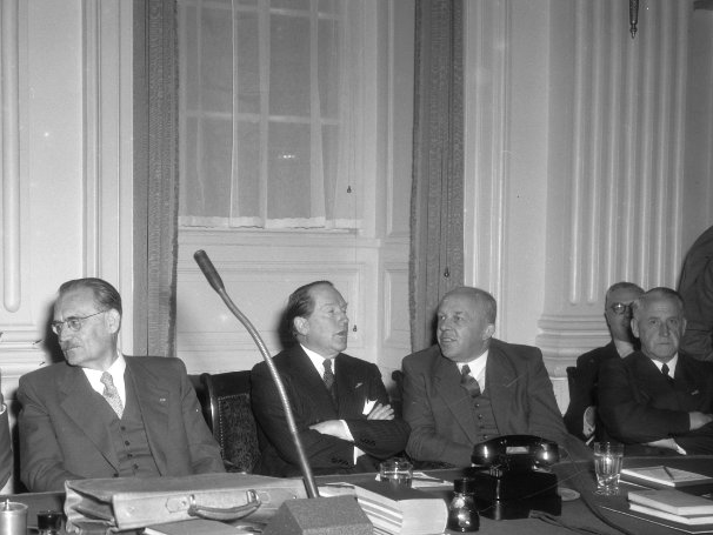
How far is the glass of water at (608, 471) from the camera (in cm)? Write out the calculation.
Edges: (608, 441), (608, 495)
Actual size across the view ~ 14.3 cm
Apparent size = 495 - 441 = 54 px
Focal length ~ 1030 px
Depth = focal length * actual size / apparent size = 1030 * 14.3 / 54 = 272.8 cm
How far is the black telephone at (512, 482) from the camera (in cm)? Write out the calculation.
Edges: (466, 477), (557, 477)
Actual size across the view ~ 22.0 cm
Apparent size = 557 - 466 = 91 px
Depth = focal length * actual size / apparent size = 1030 * 22.0 / 91 = 249.0 cm
